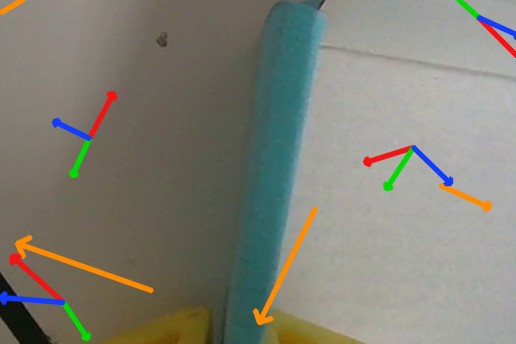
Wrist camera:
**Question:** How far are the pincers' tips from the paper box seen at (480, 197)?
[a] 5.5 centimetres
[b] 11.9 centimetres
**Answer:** a

